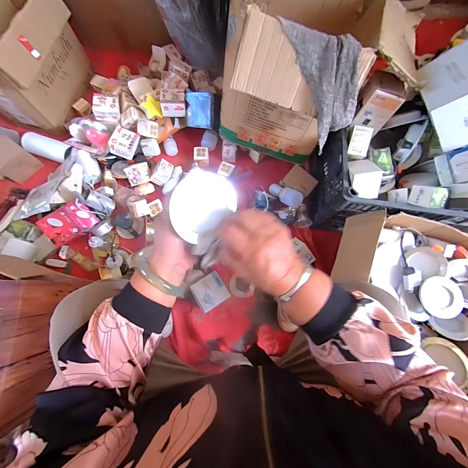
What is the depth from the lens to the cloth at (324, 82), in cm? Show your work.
Opposite edges: (280, 16), (321, 154)
Actual span parallel to the image plane ≈ 32.1 cm
Span in pixels = √((321 − 280)² + (154 − 16)²) = 144 px
Focal length ≈ 230 px
Distance from the camera = focal length × actual span / span in pixels = 230 × 32.1 / 144 = 51.3 cm
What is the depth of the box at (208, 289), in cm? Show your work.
Opposite edges: (195, 300), (223, 282)
Actual span parallel to the image plane ≈ 10.5 cm
Span in pixels = √((223 − 195)² + (300 − 282)²) = 33 px
Distance from the camera = focal length × actual span / span in pixels = 230 × 10.5 / 33 = 73.2 cm
